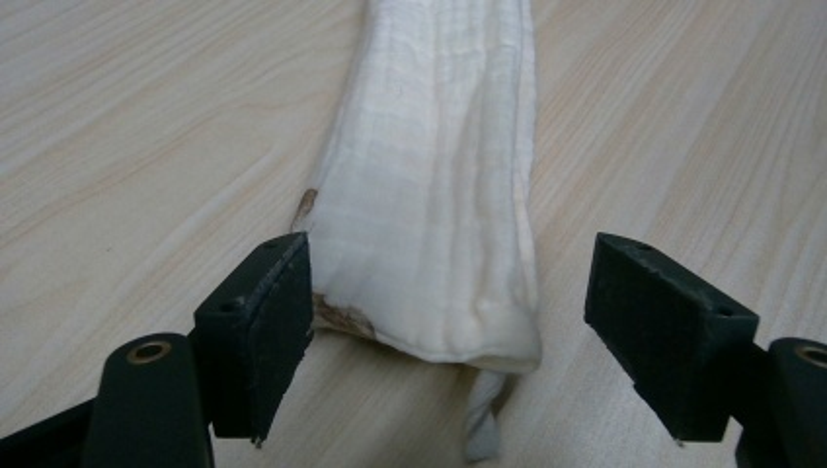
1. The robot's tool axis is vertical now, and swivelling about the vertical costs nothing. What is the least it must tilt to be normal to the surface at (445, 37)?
6 deg
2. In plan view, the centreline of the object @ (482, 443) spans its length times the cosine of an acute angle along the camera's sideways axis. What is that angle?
78 deg
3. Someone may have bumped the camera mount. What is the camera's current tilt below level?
63 deg
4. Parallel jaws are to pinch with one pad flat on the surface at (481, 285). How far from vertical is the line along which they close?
16 deg
